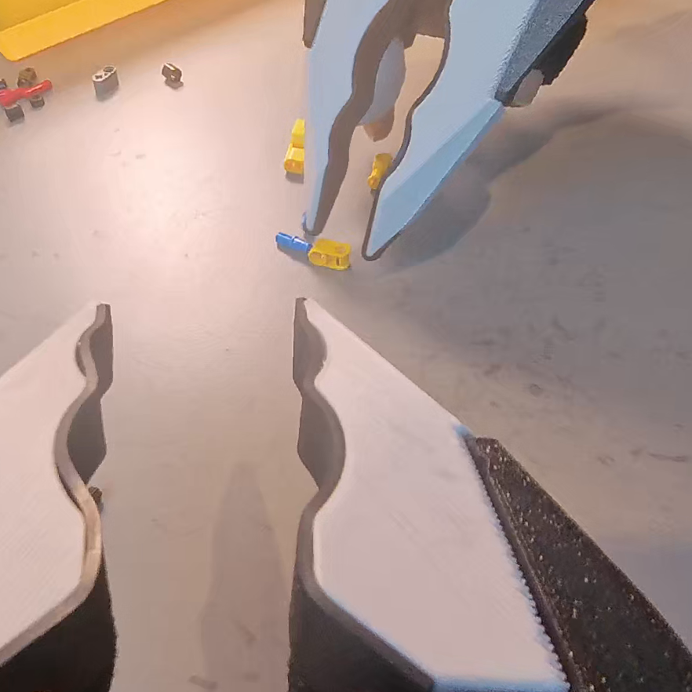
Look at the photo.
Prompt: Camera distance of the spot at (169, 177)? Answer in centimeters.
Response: Approx. 28.2 cm.

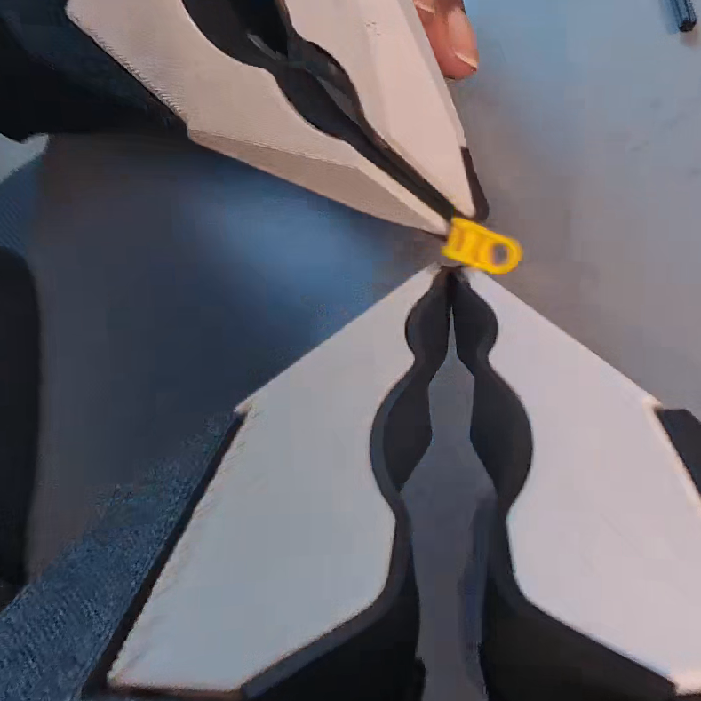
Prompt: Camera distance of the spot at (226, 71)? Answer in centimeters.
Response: Approx. 15.6 cm.

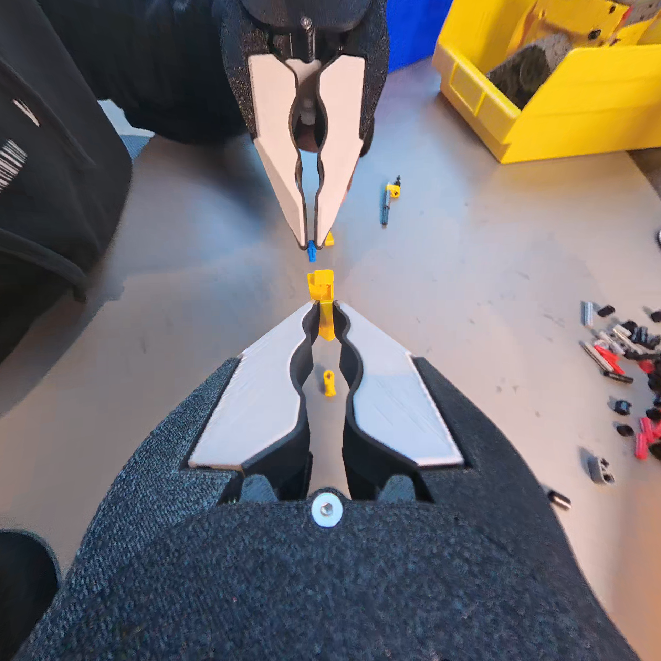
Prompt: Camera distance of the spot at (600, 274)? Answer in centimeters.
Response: Approx. 24.9 cm.

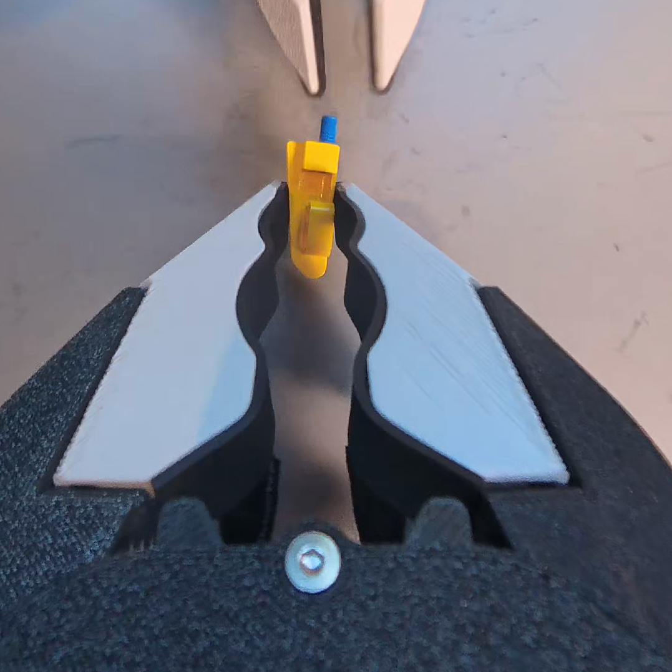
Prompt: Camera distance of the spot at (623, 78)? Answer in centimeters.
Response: Approx. 17.5 cm.

